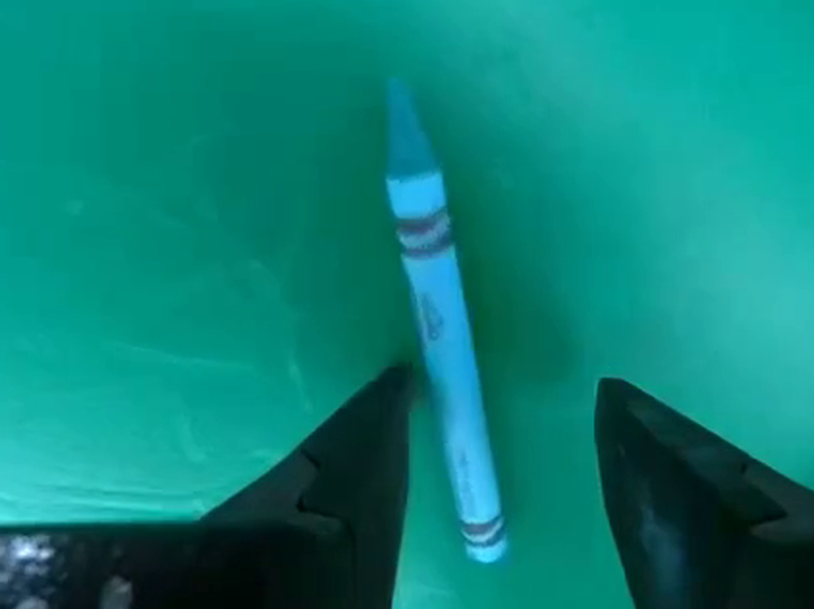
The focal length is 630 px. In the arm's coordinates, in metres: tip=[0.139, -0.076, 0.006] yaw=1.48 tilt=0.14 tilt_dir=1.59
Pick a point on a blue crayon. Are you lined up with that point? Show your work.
Blue crayon: at (440, 326)
Spot straight below the gripper: (488, 367)
Gap right in the image ~ -0.011 m
Gap up in the image ~ 0.013 m
Image right, in the arm's axes = (cos(yaw), sin(yaw)) = (cos(1.48), sin(1.48)) = (0.091, 0.996)
Image up, in the arm's axes = (-sin(yaw), cos(yaw)) = (-0.996, 0.091)
Move = gap right * image right + gap up * image up = -0.011 * (0.091, 0.996) + 0.013 * (-0.996, 0.091) = (-0.014, -0.010) m
New position = tip + move = (0.139, -0.076) + (-0.014, -0.010) = (0.125, -0.086) m
Distance to move = sqrt((-0.014)**2 + (-0.010)**2) = 0.017 m
Lined up (within 0.02 m)? 0.017 < 0.02, so yes
